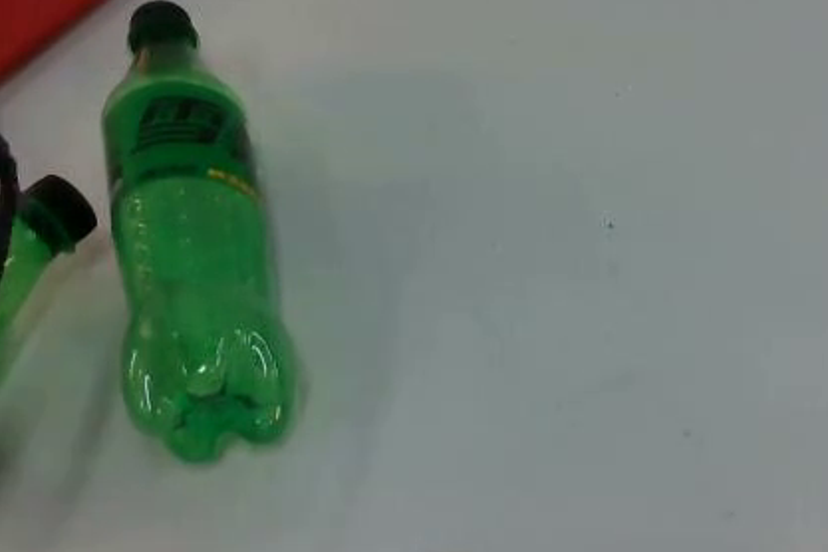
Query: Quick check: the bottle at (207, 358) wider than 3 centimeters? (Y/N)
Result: Y
